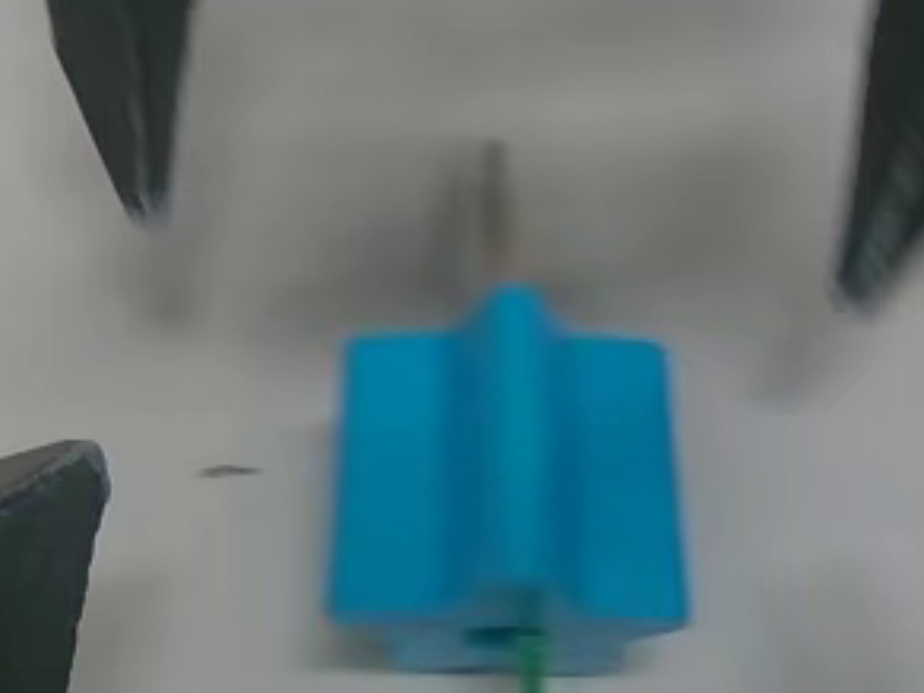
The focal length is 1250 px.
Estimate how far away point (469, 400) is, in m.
0.118
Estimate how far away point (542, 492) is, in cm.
11.1
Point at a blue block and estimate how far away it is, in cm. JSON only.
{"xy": [504, 482], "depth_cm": 11.1}
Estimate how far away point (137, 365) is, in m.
0.144
